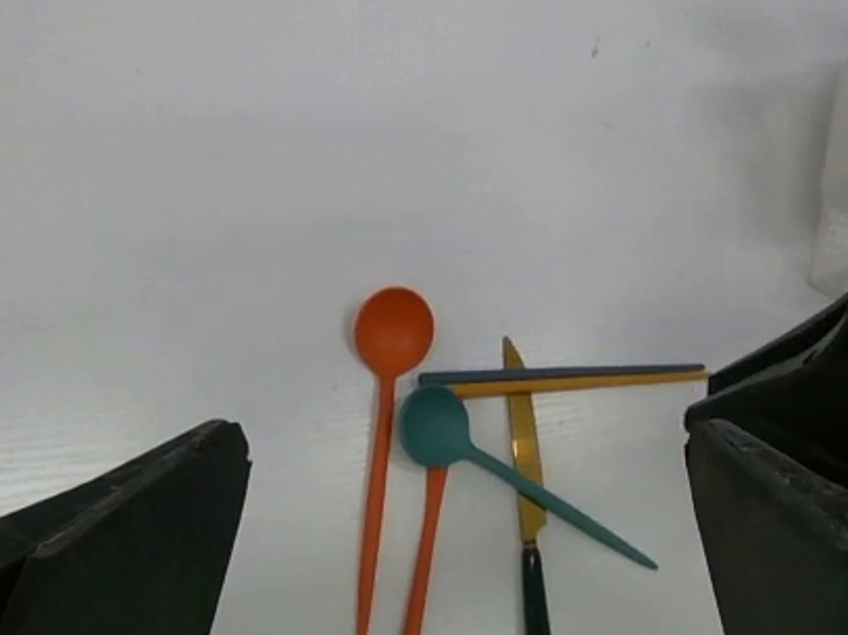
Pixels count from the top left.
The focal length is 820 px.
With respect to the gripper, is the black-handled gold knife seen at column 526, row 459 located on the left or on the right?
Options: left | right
right
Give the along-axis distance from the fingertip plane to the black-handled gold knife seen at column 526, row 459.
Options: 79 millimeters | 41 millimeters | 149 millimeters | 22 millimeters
149 millimeters
